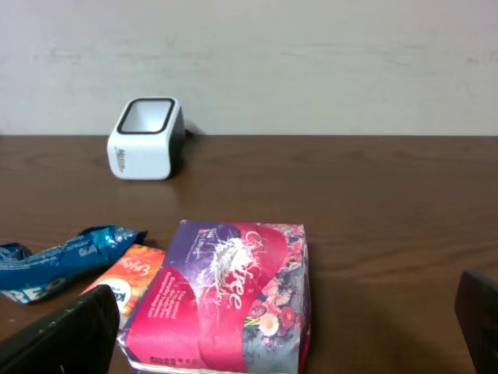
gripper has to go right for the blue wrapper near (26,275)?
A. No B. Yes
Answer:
A. No
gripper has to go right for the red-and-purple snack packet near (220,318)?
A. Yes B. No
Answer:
B. No
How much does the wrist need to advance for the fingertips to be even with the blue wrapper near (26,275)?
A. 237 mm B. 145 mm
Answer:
B. 145 mm
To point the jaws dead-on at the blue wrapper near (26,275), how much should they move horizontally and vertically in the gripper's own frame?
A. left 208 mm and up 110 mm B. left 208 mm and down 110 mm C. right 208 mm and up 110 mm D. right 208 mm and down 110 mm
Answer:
B. left 208 mm and down 110 mm
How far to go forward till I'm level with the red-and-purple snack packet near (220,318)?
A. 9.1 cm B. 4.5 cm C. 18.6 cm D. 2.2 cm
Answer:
A. 9.1 cm
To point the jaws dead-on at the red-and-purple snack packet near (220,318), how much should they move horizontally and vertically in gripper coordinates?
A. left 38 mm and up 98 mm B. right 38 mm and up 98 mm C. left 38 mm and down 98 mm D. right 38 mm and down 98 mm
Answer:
C. left 38 mm and down 98 mm
